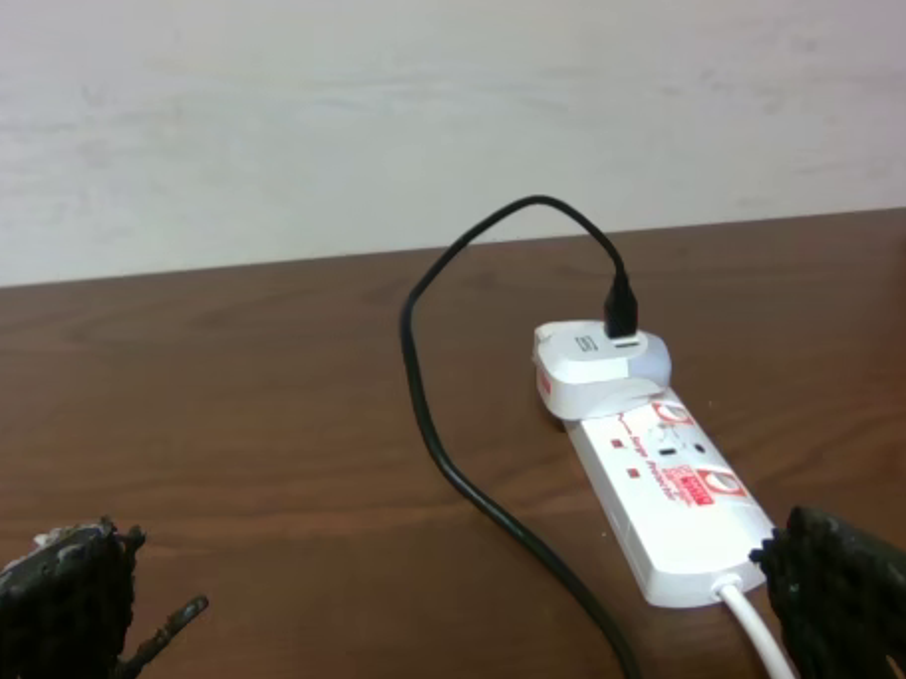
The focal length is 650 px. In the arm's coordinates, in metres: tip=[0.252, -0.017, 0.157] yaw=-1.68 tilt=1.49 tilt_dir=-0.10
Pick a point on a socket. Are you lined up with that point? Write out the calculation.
Socket: at (660, 483)
Going straight down, the gripper lands: below the image
Error right in the image ≈ 0.098 m
Error up in the image ≈ 0.172 m
Image right, in the arm's axes = (cos(yaw), sin(yaw)) = (cos(-1.68), sin(-1.68)) = (-0.109, -0.994)
Image up, in the arm's axes = (-sin(yaw), cos(yaw)) = (0.994, -0.109)
Move = error right × image right + error up × image up = 0.098 × (-0.109, -0.994) + 0.172 × (0.994, -0.109) = (0.160, -0.116) m
Target = tip + move = (0.252, -0.017) + (0.160, -0.116) = (0.412, -0.133) m
Distance to move = √(0.160² + (-0.116)²) = 0.198 m
Lined up (within 0.02 m)? 0.198 ≥ 0.02, so no
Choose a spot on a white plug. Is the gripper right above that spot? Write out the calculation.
White plug: at (597, 362)
Going straight down, the gripper lands: below the image
Error right in the image ≈ 0.077 m
Error up in the image ≈ 0.231 m
Image right, in the arm's axes = (cos(yaw), sin(yaw)) = (cos(-1.68), sin(-1.68)) = (-0.109, -0.994)
Image up, in the arm's axes = (-sin(yaw), cos(yaw)) = (0.994, -0.109)
Move = error right × image right + error up × image up = 0.077 × (-0.109, -0.994) + 0.231 × (0.994, -0.109) = (0.221, -0.102) m
Target = tip + move = (0.252, -0.017) + (0.221, -0.102) = (0.473, -0.119) m
Distance to move = √(0.221² + (-0.102)²) = 0.243 m
Lined up (within 0.02 m)? 0.243 ≥ 0.02, so no
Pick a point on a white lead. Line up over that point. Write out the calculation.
White lead: at (759, 634)
Going straight down, the gripper lands: below the image
Error right in the image ≈ 0.117 m
Error up in the image ≈ 0.099 m
Image right, in the arm's axes = (cos(yaw), sin(yaw)) = (cos(-1.68), sin(-1.68)) = (-0.109, -0.994)
Image up, in the arm's axes = (-sin(yaw), cos(yaw)) = (0.994, -0.109)
Move = error right × image right + error up × image up = 0.117 × (-0.109, -0.994) + 0.099 × (0.994, -0.109) = (0.086, -0.127) m
Target = tip + move = (0.252, -0.017) + (0.086, -0.127) = (0.338, -0.144) m
Distance to move = √(0.086² + (-0.127)²) = 0.153 m
Lined up before moving (within 0.02 m)? 0.153 ≥ 0.02, so no
